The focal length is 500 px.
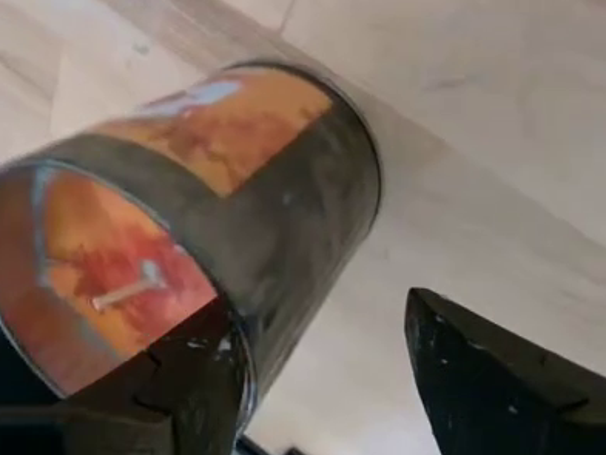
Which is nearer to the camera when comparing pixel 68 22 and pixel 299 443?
pixel 68 22

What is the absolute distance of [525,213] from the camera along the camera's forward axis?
0.148m

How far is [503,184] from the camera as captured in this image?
0.147 meters

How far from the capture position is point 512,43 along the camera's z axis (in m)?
0.129

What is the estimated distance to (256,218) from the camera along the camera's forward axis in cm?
10.8

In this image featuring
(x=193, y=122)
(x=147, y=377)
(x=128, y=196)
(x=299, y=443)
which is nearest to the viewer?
(x=147, y=377)

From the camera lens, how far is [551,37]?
0.125 meters

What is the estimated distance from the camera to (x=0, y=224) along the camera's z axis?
0.119 m

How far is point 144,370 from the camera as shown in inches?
2.67

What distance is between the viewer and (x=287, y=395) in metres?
0.235

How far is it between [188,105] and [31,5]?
117mm

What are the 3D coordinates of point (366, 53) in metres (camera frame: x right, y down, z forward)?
(0.018, -0.050, 0.145)

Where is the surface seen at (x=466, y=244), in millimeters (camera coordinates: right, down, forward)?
(51, 5, 160)

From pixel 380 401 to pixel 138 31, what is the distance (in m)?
0.172

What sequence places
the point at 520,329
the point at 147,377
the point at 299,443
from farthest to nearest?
the point at 299,443
the point at 520,329
the point at 147,377

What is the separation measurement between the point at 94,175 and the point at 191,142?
2.4cm

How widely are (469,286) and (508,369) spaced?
100mm

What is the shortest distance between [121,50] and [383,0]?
0.328 feet

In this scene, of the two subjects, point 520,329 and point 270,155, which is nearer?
point 270,155

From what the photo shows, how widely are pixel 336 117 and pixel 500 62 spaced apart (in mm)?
45

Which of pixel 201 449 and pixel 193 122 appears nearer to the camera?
pixel 201 449

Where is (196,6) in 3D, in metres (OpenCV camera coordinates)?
(-0.035, -0.072, 0.160)

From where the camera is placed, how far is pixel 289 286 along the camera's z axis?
0.113 meters
